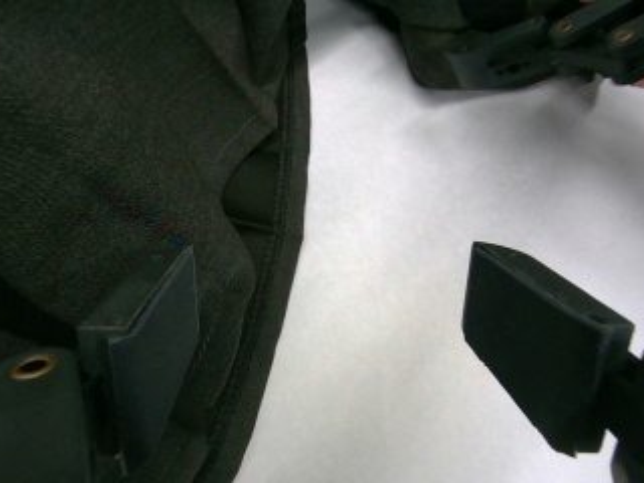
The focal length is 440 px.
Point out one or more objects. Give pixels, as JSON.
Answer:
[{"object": "cloth", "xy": [73, 151]}]

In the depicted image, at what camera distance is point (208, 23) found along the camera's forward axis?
161 mm

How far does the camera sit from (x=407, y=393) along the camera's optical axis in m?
0.185

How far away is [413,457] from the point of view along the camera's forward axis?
0.177 meters

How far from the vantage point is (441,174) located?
0.232 m

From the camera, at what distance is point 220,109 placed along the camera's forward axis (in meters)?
0.176

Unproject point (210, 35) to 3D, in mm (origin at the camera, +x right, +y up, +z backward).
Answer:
(-42, 78, -162)

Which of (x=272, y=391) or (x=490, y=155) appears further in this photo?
(x=490, y=155)

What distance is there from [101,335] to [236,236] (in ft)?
0.346

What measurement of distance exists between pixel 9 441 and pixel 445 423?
171mm

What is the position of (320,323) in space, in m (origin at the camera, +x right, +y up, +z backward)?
(-0.001, -0.034, -0.183)

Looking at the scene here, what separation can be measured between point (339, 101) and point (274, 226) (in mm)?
84

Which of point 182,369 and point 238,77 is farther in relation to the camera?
point 238,77

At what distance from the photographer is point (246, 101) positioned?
18.5cm

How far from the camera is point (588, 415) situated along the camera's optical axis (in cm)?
7.2

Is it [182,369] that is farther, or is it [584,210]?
[584,210]

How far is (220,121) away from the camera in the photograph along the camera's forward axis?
17.7cm

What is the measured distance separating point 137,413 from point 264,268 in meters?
0.108
